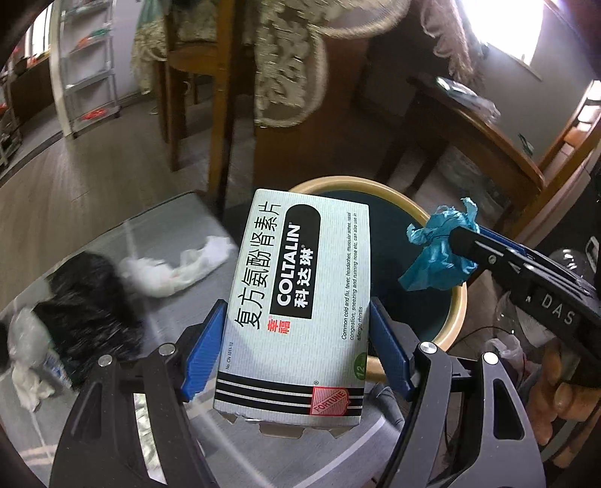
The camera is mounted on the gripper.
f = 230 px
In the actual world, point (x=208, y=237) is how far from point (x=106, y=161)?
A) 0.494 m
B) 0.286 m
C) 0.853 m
C)
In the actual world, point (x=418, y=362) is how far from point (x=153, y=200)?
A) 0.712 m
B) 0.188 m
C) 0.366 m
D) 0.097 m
A)
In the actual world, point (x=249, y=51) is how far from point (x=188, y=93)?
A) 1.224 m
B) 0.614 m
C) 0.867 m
A)
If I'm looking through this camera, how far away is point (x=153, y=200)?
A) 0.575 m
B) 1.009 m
A)
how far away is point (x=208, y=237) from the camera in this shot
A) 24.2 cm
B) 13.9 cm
A)
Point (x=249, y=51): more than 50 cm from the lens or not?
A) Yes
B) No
B)
